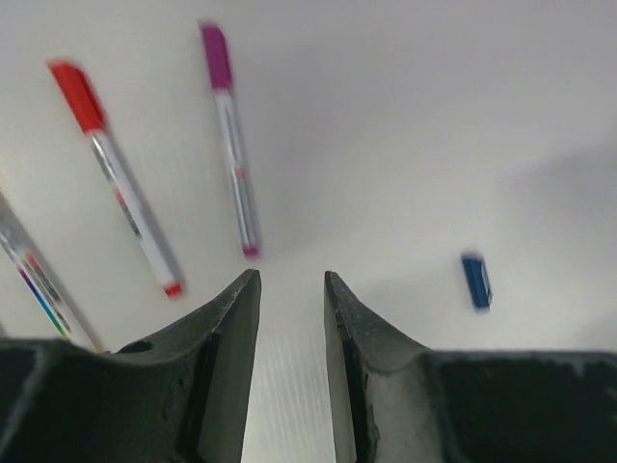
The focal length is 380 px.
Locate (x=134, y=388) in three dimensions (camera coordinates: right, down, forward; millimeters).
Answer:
(-22, 20, 48)

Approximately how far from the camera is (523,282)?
0.294m

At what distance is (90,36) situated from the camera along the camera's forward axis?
0.213 meters

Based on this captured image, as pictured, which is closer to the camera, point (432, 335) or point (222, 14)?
point (222, 14)

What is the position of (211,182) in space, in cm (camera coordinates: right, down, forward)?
(-5.9, -3.1, 23.1)

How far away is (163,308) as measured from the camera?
22.2 centimetres

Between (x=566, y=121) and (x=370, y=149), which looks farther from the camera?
(x=566, y=121)

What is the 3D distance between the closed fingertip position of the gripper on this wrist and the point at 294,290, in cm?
9.7

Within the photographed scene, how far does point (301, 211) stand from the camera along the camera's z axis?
9.67 inches

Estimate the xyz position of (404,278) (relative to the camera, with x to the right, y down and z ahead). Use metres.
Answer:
(0.068, 0.031, 0.265)

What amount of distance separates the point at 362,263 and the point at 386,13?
17.6 centimetres

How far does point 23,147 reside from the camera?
0.204m

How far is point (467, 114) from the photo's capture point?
0.281 m

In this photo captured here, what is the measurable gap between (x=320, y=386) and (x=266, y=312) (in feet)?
0.204

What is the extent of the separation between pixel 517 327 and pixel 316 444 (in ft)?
0.579

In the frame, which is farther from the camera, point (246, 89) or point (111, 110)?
point (246, 89)

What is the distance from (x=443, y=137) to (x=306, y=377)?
195mm

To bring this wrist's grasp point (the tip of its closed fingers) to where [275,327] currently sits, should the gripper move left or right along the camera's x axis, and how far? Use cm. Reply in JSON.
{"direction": "left", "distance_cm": 2.2}

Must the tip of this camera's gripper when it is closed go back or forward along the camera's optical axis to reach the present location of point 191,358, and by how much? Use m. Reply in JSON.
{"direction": "back", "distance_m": 0.080}

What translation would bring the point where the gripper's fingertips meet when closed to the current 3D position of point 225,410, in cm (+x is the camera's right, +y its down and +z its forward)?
(-2.2, 2.5, -5.6)

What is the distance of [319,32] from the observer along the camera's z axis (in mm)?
250

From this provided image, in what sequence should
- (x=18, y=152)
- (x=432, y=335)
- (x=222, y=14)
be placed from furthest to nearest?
1. (x=432, y=335)
2. (x=222, y=14)
3. (x=18, y=152)

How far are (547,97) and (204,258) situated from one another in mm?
294

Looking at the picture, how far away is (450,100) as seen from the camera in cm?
27.7

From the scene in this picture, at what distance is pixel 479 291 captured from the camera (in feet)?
0.897

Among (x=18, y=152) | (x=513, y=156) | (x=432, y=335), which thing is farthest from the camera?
(x=513, y=156)

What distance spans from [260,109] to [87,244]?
0.427 feet
